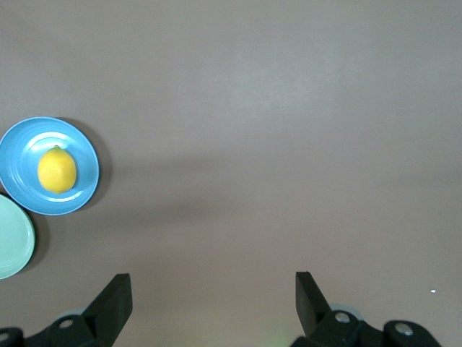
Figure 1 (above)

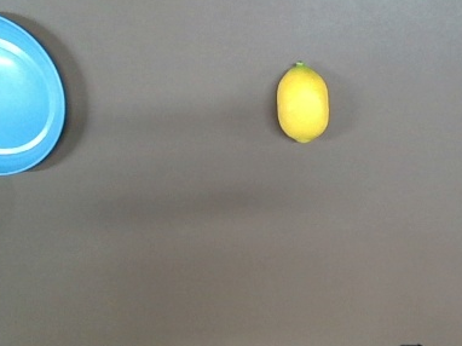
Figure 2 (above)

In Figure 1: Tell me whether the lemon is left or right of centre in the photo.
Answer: Left.
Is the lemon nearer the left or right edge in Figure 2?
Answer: Right.
